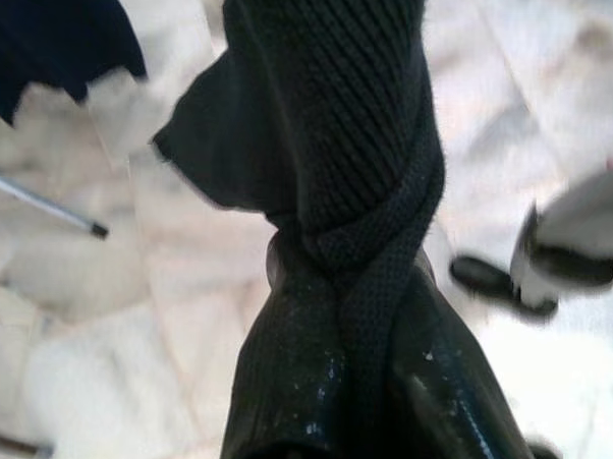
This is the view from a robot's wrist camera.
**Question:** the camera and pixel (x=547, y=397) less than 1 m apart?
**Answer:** Yep

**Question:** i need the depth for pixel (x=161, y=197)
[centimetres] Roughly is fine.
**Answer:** 87

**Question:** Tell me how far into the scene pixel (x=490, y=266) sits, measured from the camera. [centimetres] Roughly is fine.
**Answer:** 73

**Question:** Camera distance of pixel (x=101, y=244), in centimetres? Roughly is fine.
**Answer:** 85

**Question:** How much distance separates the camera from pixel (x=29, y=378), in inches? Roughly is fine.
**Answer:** 31

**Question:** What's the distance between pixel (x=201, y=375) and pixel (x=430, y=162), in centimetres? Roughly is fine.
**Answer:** 77

